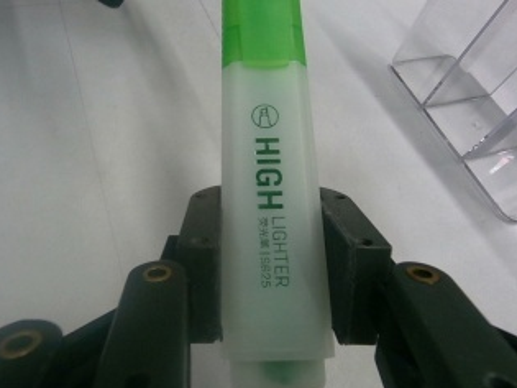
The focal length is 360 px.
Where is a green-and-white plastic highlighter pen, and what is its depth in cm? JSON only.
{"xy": [276, 309], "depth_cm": 7.0}
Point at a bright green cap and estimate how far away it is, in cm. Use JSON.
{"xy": [261, 23], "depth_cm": 9.0}
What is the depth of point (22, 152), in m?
0.171
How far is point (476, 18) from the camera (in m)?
0.188
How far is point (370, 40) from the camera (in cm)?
25.4
